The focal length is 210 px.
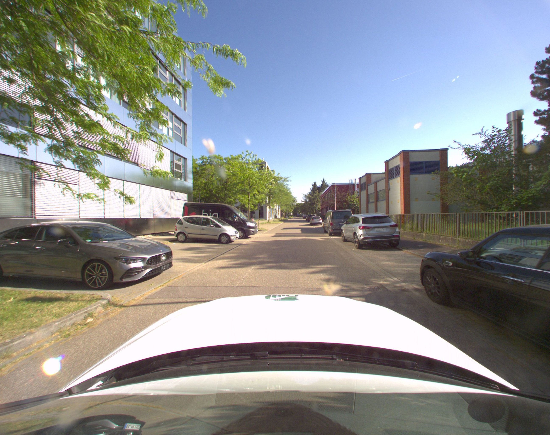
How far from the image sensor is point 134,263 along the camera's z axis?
459 centimetres

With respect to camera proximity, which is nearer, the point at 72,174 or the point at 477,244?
the point at 477,244

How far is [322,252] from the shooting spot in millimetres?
8664

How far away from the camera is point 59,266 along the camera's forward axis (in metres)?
4.62

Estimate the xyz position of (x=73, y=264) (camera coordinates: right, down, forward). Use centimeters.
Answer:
(-454, 106, 456)

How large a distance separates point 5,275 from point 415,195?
2048cm

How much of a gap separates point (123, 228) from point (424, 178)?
1884 cm

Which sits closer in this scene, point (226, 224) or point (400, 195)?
point (226, 224)

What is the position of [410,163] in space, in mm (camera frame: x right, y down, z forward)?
(10233, -4071, 15937)

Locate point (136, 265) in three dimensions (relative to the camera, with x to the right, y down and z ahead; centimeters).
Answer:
(-317, 108, 458)

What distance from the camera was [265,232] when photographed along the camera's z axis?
62.5 feet

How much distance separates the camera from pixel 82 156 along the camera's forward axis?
5.13 metres

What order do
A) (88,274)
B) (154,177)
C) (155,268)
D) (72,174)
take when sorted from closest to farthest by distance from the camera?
(88,274)
(155,268)
(154,177)
(72,174)

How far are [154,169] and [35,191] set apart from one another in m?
6.69

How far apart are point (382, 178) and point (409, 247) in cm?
1286

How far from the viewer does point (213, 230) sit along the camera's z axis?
39.3ft

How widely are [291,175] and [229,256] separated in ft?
187

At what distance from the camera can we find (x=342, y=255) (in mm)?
8021

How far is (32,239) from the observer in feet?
15.9

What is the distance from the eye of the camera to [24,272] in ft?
15.4

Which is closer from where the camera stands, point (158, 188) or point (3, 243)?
point (3, 243)

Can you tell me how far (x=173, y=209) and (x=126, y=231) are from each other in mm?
11970

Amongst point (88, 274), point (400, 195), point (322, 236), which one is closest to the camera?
point (88, 274)
